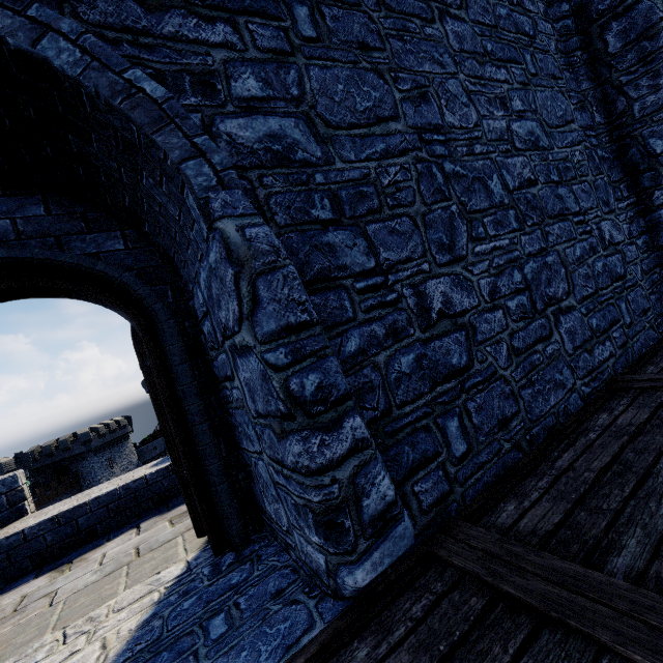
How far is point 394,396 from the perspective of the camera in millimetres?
2389

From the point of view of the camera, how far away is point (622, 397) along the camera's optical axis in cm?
344

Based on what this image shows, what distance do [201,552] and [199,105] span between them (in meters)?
3.76

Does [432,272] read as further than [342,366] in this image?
Yes

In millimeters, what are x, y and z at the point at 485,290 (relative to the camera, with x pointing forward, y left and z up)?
(3096, -1437, 382)

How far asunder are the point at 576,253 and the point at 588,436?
2.30m

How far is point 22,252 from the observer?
2.53 metres

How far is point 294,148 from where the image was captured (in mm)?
2404

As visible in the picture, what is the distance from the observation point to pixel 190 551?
3271 mm

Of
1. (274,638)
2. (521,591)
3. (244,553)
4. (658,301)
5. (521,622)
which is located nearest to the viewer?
(521,622)

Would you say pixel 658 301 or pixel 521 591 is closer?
pixel 521 591

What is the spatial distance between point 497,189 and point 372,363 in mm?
2551

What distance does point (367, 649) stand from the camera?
169 centimetres

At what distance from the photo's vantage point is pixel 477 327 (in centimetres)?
294

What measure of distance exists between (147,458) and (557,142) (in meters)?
74.4

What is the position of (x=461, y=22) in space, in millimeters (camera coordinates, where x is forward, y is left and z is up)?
(3809, -1494, 3553)

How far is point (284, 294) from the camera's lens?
188cm

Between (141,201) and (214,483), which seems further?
(214,483)

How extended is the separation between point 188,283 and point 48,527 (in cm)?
447

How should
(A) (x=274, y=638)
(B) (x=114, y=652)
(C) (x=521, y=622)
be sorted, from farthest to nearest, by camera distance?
1. (B) (x=114, y=652)
2. (A) (x=274, y=638)
3. (C) (x=521, y=622)

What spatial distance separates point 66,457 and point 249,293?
63.4m

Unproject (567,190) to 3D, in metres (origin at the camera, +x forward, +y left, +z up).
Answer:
(4.23, -3.01, 1.81)

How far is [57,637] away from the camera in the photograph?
8.66 feet
